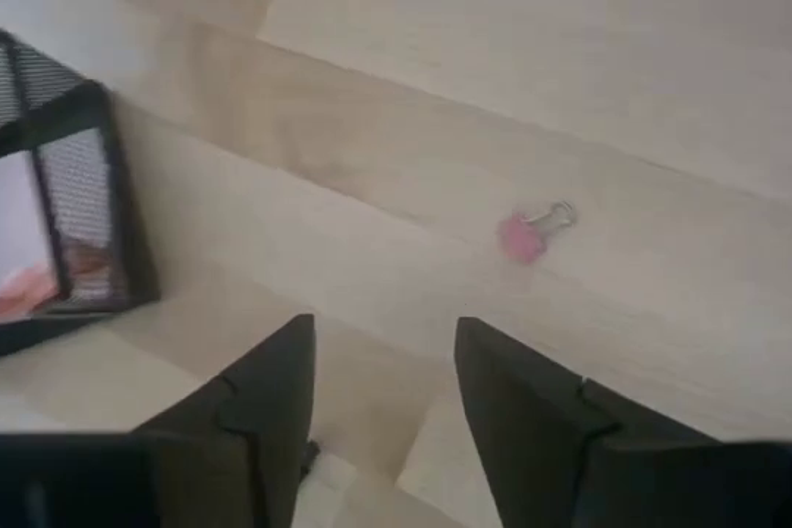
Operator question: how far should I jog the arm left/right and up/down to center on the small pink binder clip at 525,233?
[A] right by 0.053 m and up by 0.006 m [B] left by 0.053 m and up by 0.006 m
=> A
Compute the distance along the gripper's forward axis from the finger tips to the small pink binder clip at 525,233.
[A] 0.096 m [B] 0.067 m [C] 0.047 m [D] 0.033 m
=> B
